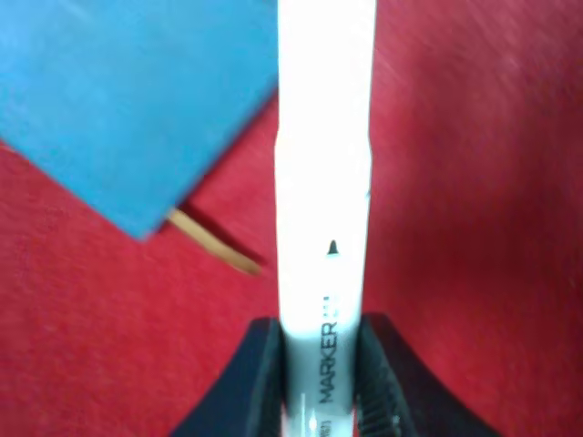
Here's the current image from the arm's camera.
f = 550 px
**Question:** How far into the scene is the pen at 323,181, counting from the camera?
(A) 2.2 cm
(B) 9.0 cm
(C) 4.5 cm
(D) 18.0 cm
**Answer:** B

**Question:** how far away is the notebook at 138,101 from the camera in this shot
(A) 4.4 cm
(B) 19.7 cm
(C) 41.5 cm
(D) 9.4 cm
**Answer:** B

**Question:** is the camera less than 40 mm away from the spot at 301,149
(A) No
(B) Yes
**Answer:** A

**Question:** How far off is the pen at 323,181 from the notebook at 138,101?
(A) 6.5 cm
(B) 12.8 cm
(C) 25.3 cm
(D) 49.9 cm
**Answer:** B

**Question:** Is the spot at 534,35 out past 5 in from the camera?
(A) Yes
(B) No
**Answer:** A

